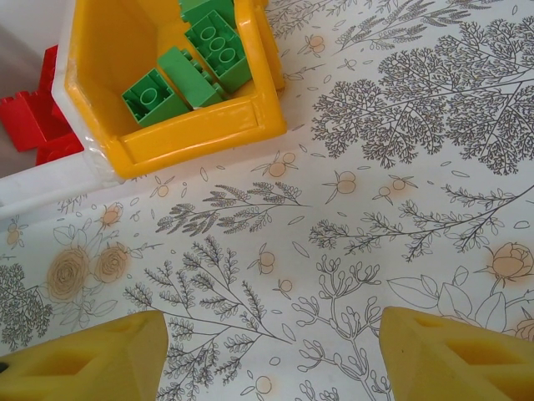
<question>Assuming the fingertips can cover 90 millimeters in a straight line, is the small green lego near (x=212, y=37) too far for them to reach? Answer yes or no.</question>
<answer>yes</answer>
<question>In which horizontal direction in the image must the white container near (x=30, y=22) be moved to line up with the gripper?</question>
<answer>right</answer>
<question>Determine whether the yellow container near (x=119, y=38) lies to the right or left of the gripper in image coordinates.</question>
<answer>left</answer>
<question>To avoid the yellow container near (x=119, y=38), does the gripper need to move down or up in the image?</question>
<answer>down</answer>
